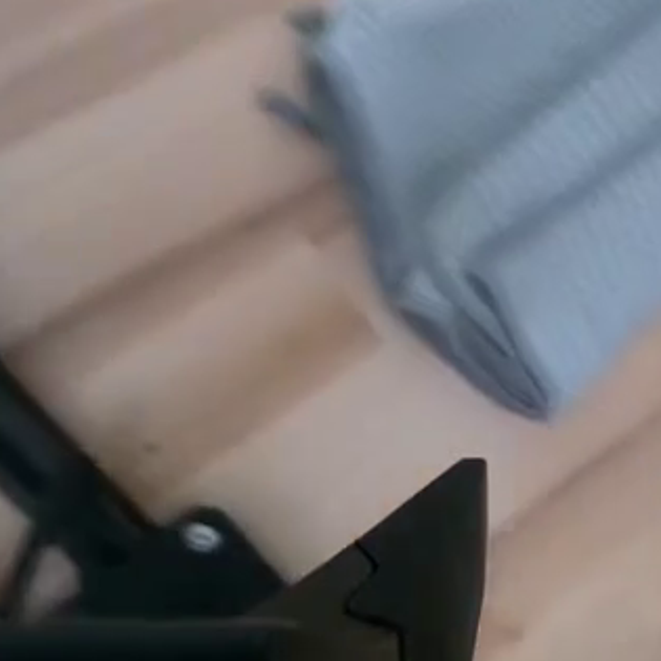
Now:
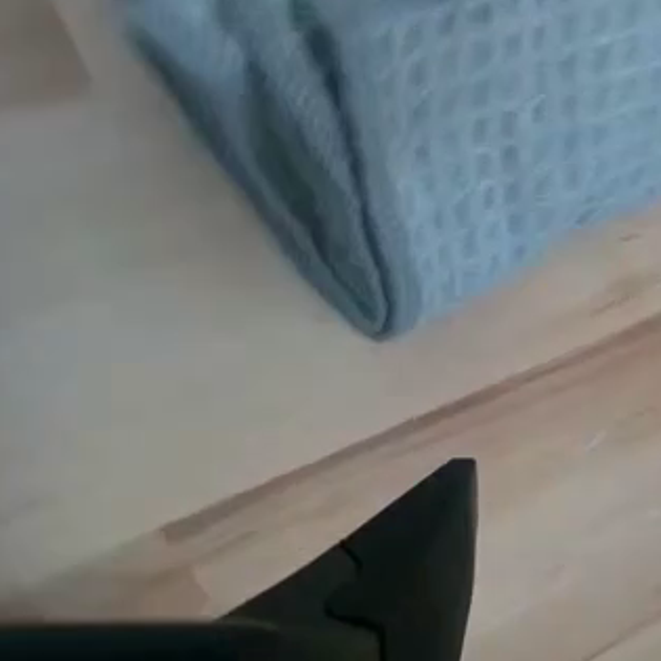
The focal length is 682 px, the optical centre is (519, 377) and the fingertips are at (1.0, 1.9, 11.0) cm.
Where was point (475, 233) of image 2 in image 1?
[577, 348]
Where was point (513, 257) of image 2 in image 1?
[603, 354]
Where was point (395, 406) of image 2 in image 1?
[562, 462]
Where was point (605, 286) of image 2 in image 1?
out of view
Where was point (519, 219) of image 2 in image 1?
[598, 332]
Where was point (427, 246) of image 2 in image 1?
[553, 361]
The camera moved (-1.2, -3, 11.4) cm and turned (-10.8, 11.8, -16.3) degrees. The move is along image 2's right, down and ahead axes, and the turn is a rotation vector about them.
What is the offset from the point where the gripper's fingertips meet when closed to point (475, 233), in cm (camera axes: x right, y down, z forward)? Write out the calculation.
Match in image 1: (577, 348)
Lens distortion: small, but the parallax is too slight for a reliable depth
Depth by eye ≈ 14.2 cm
Right of the camera = (x − centre x) × depth ÷ focal length = (475 − 519) × 14.2 ÷ 682 = -0.9 cm
Down from the camera = (y − centre y) × depth ÷ focal length = (233 − 377) × 14.2 ÷ 682 = -3.0 cm
From the fingertips = (right, down, depth) − fingertips = (-0.9, -3.0, 14.2) − (1.0, 1.9, 11.0) = (-1.9, -4.9, 3.2) cm
If I closed now, would that point be between the fingertips? no
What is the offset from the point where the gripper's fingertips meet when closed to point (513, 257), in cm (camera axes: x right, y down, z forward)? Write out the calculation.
Match in image 1: (603, 354)
Lens distortion: small
Without the rotation = (603, 354) rotated by (10.8, -11.8, 16.3) degrees = (485, 230)
Shift in x = 485 − 513 = -28 px
Pixels from centre = 485 − 519 = -34 px
Depth = (focal length × move right − pixels from centre × move ahead) ÷ shift = (682 × (-1.2) − (-34) × 11.4) ÷ (-28) = (-818.4 − (-387.6)) ÷ (-28) = -430.8 ÷ (-28) = 15.4 cm
Right of the camera = (x − centre x) × depth ÷ focal length = (513 − 519) × 15.4 ÷ 682 = -0.1 cm
Down from the camera = (y − centre y) × depth ÷ focal length = (257 − 377) × 15.4 ÷ 682 = -2.7 cm
From the fingertips = (right, down, depth) − fingertips = (-0.1, -2.7, 15.4) − (1.0, 1.9, 11.0) = (-1.1, -4.6, 4.4) cm
If I closed now, would that point be between the fingertips? no
